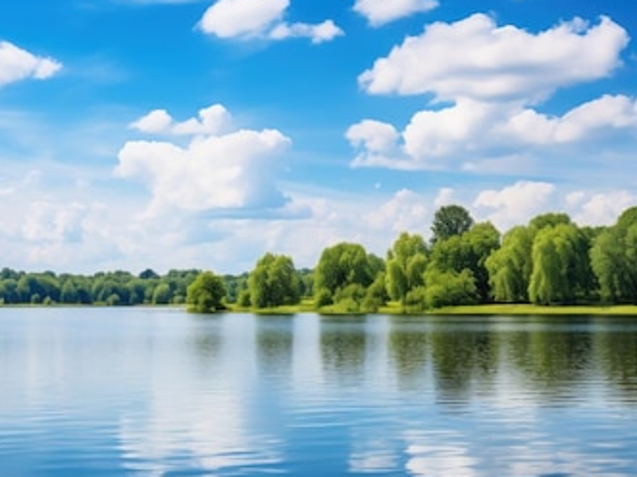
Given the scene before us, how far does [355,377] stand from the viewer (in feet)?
183

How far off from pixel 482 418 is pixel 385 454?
9.33 meters

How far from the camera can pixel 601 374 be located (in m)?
57.6

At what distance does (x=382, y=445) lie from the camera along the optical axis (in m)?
31.5

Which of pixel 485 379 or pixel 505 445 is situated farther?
pixel 485 379

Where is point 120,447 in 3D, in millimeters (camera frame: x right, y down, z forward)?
(-5373, 5672, 30782)

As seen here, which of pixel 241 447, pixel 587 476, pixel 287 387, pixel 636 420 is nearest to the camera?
pixel 587 476

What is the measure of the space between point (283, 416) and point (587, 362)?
32.2 meters

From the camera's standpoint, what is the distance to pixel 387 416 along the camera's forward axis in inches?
1521

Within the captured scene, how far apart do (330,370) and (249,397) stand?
52.9 feet

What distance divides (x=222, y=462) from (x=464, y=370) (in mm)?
33752

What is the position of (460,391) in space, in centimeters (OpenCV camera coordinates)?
(590, 637, 4824)

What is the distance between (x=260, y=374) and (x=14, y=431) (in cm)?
2529

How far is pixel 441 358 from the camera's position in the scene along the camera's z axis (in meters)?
70.9

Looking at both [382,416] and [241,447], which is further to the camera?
[382,416]

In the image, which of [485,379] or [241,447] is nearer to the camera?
[241,447]

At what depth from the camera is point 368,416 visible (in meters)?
38.7

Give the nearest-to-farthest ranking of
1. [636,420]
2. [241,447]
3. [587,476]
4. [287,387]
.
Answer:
[587,476] → [241,447] → [636,420] → [287,387]

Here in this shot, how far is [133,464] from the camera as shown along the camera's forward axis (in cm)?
2767

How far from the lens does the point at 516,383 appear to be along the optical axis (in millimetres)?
51806

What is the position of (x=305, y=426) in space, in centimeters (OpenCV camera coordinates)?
(-43, 590, 3606)

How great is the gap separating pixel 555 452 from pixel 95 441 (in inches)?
493

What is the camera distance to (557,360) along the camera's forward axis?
68029 millimetres
